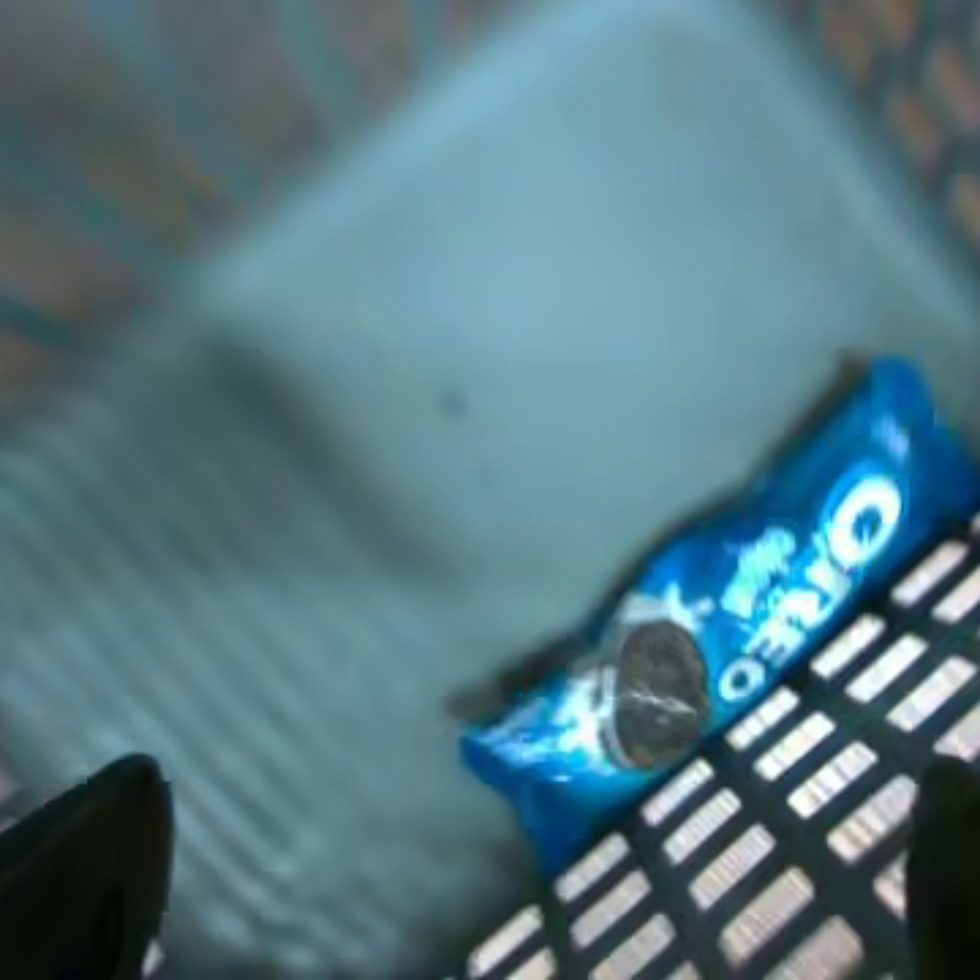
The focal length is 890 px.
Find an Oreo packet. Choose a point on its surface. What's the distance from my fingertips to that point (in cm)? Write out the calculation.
Where the fingertips would meet: at (518, 806), depth ≈ 9.5 cm
Oreo packet: at (741, 641), depth ≈ 28.3 cm
Ahead = object depth - fingertip depth = 28.3 - 9.5 = 18.8 cm
Right of the fingertips ≈ 6.9 cm
Down from the fingertips ≈ 1.4 cm
Distance = sqrt(ahead^2 + right^2 + down^2) = sqrt(18.8^2 + 6.9^2 + 1.4^2) = 20.1 cm
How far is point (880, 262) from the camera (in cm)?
32.2
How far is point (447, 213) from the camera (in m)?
0.316
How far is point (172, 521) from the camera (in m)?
0.308
